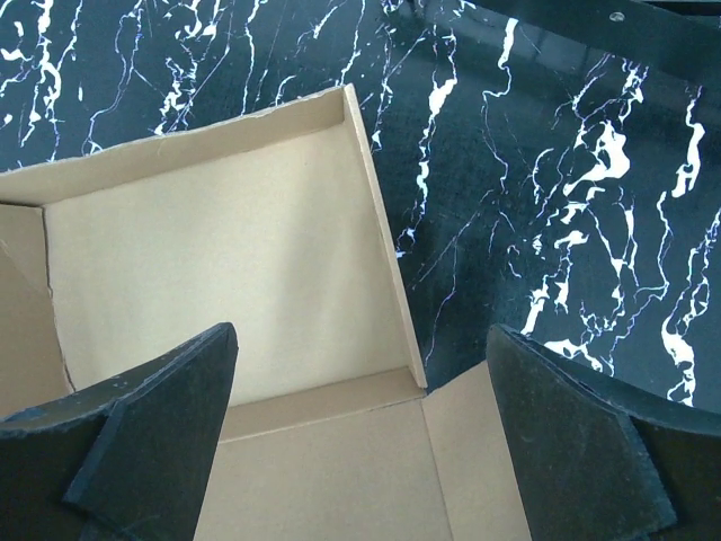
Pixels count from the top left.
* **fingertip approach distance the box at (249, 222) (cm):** 15.2
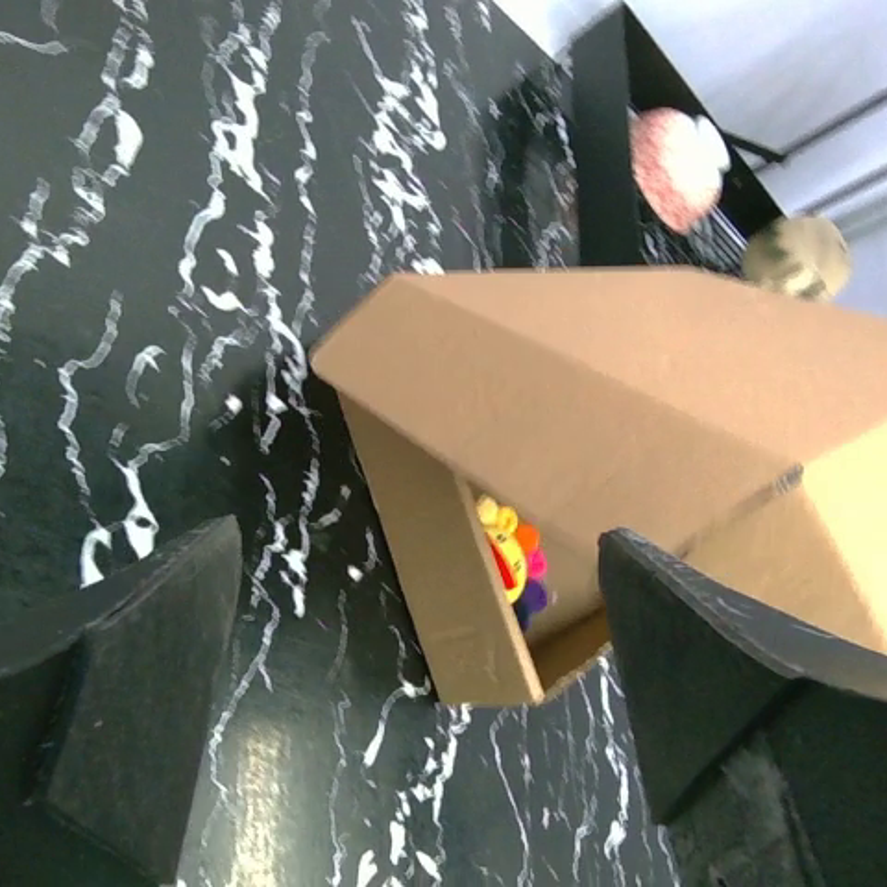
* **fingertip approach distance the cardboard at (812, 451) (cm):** 5.2
